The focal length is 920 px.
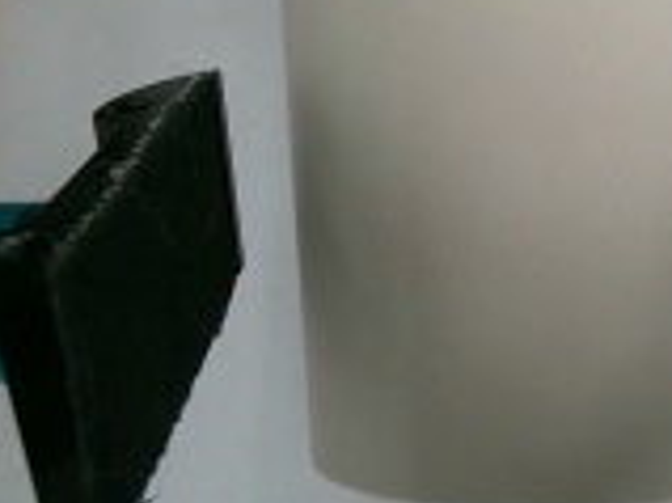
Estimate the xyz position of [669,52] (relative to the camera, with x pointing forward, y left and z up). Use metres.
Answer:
(0.077, -0.030, 0.018)

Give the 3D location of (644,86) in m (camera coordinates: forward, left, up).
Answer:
(0.077, -0.027, 0.014)

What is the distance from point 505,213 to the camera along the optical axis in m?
0.081

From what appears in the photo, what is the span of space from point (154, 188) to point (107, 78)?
0.149 meters

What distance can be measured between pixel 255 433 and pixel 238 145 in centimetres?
6.8

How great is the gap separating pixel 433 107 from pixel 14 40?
0.579ft

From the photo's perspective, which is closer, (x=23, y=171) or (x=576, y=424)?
(x=576, y=424)

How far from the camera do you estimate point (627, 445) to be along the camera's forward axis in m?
0.085

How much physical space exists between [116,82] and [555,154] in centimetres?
17.0

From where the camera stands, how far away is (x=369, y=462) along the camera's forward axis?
0.319ft

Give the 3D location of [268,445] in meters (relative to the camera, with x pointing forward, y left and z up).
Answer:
(0.208, 0.013, -0.042)

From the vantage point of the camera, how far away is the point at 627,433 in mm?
85

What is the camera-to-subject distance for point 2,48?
23.1 centimetres

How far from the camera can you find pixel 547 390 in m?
0.085

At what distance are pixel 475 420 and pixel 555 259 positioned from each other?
1.8 cm

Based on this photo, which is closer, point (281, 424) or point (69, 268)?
point (69, 268)

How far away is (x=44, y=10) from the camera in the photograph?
234 millimetres

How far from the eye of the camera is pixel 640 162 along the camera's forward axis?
7.8cm

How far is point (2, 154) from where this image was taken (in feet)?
0.733

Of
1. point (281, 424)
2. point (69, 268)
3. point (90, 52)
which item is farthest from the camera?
point (90, 52)

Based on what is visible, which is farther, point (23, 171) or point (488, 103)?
point (23, 171)

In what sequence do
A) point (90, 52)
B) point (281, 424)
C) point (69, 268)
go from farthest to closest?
point (90, 52) → point (281, 424) → point (69, 268)
